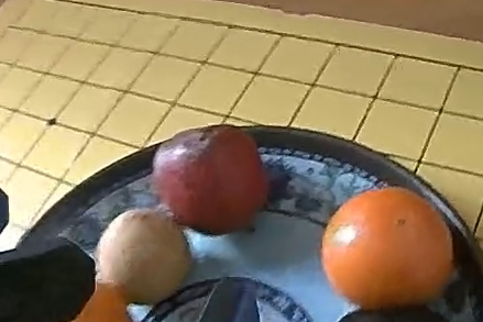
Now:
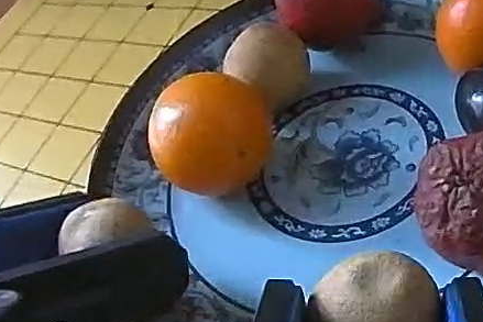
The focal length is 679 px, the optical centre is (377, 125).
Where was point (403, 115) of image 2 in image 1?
out of view
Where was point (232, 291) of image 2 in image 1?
out of view
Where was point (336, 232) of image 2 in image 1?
out of view
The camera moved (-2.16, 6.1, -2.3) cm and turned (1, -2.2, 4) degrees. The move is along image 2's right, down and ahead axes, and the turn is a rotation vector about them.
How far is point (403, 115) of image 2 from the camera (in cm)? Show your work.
In image 1: out of view, so can't triangulate
Depth ≈ 19.6 cm
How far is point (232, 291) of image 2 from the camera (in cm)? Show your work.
In image 1: out of view, so can't triangulate
Depth ≈ 16.5 cm
